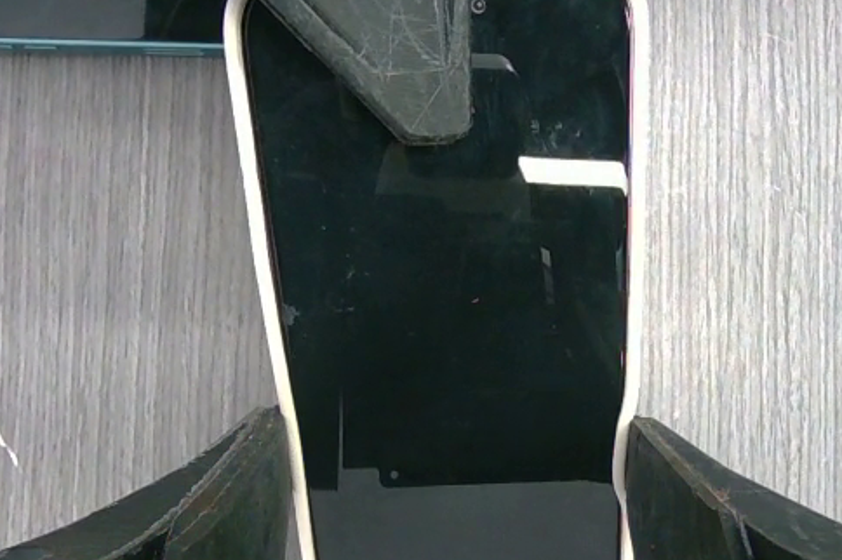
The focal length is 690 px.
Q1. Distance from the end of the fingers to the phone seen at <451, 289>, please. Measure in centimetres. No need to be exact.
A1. 3 centimetres, roughly.

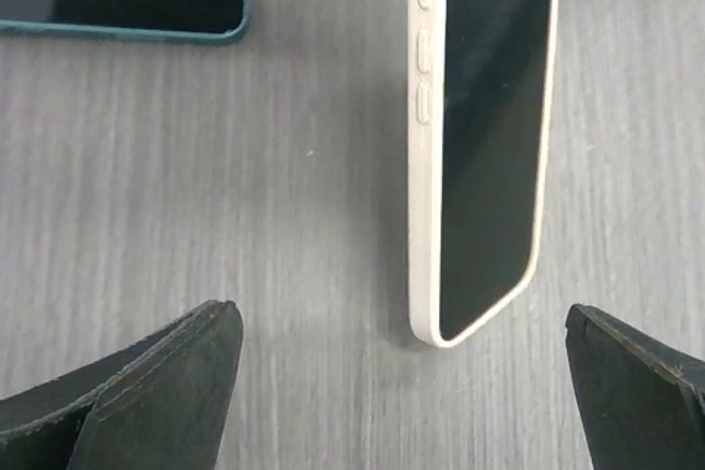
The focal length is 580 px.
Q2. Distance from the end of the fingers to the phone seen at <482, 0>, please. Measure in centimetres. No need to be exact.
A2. 9 centimetres, roughly.

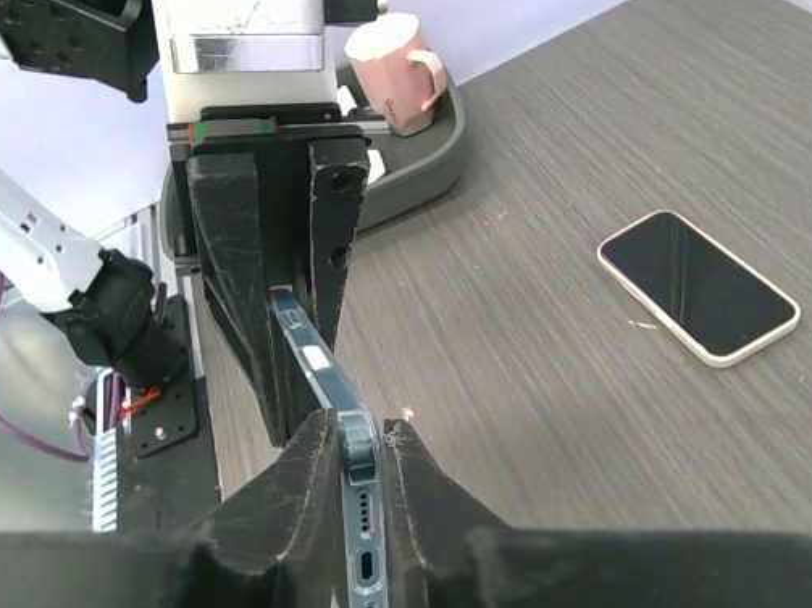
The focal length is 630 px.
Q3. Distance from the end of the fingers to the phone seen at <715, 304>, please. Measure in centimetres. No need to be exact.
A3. 41 centimetres, roughly.

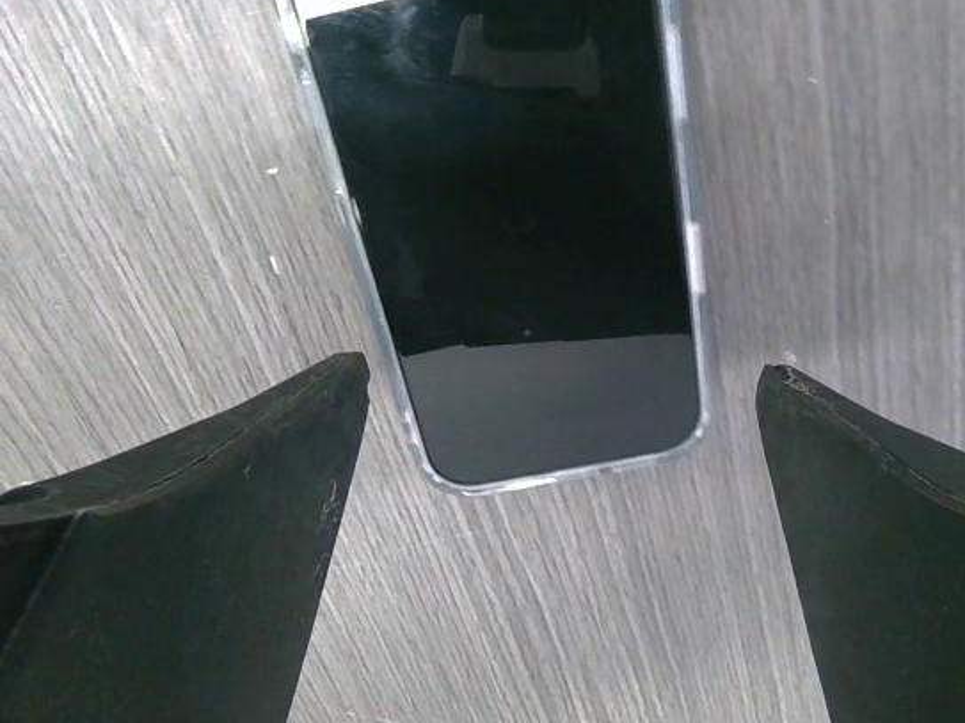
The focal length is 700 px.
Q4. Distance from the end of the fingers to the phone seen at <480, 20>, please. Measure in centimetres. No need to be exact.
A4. 7 centimetres, roughly.

